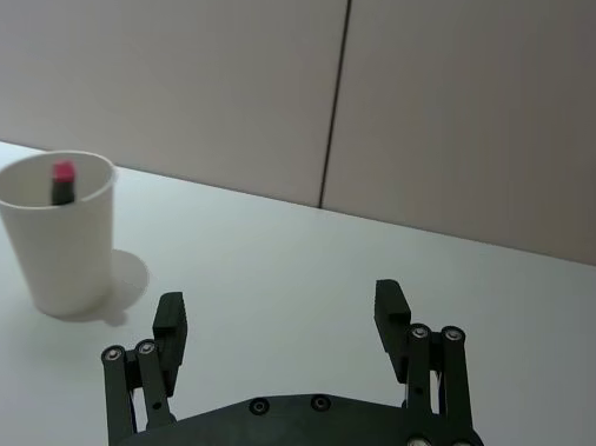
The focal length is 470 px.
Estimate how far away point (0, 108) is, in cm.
61.2
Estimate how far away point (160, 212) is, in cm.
50.4
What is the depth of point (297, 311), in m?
0.40
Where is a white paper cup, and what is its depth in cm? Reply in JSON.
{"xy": [61, 243], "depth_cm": 33.0}
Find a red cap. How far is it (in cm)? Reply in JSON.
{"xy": [64, 172], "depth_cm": 29.8}
